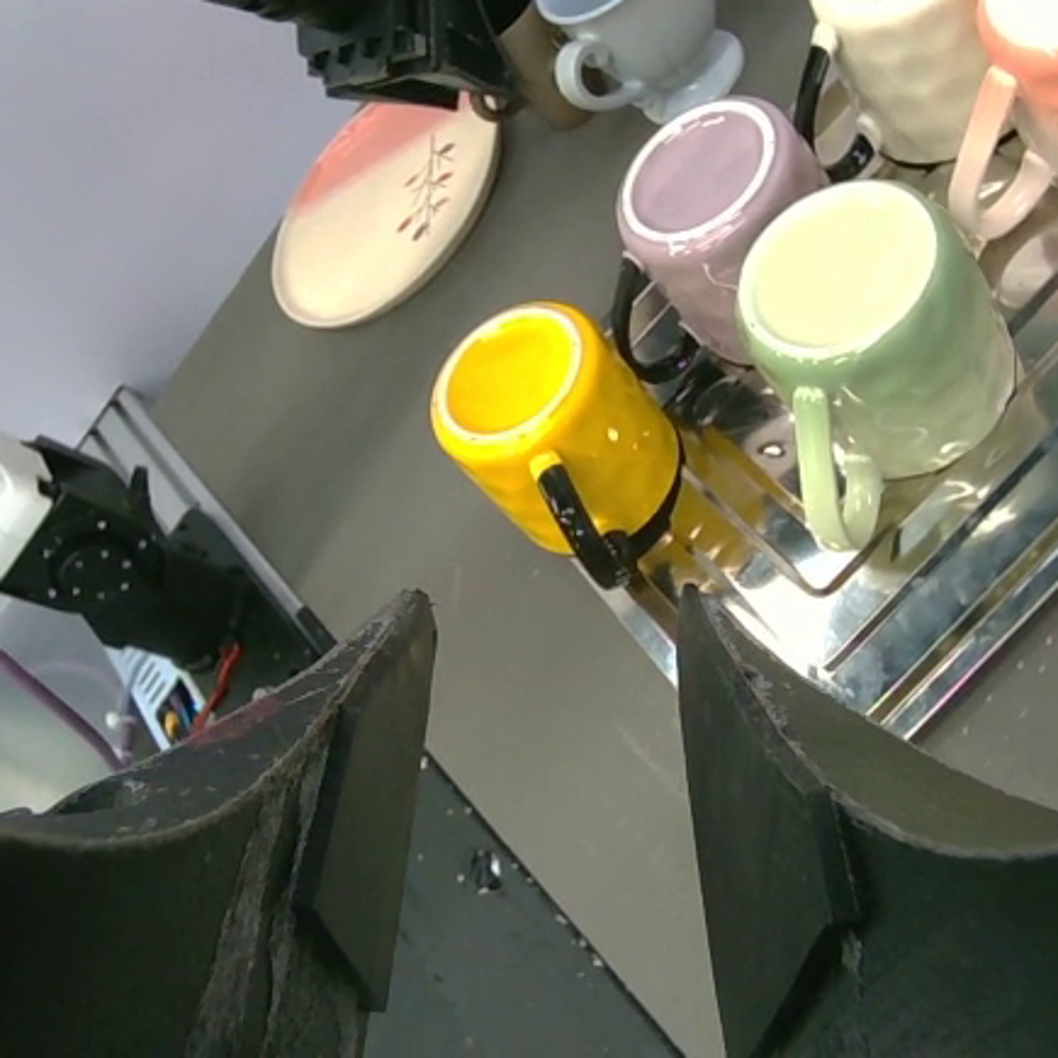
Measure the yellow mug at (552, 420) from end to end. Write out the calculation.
True size ≈ 12.4 cm
Edge pixels: (468, 336), (662, 531)
Size in pixels = √((662 − 468)² + (531 − 336)²) = 275 px
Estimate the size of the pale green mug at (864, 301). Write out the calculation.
True size ≈ 11.4 cm
Edge pixels: (827, 191), (923, 472)
Size in pixels = √((923 − 827)² + (472 − 191)²) = 297 px
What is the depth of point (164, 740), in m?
0.583
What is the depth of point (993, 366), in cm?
34.9
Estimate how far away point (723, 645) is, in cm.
11.6
